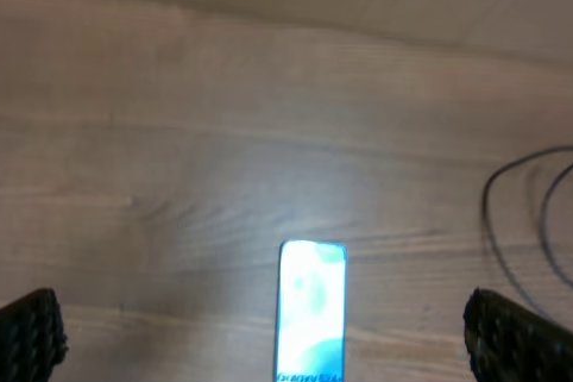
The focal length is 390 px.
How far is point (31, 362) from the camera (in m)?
0.080
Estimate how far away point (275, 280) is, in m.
0.437
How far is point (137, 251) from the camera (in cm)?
42.5
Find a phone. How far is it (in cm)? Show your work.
Location: (309, 343)
Edge pixels: (277, 314), (344, 315)
Size in the image = sqrt((344 - 277)**2 + (315 - 314)**2) = 67 px
Physical size ~ 7.5 cm
Distance = focal length * physical size / size in the image = 390 * 7.5 / 67 = 43.7 cm
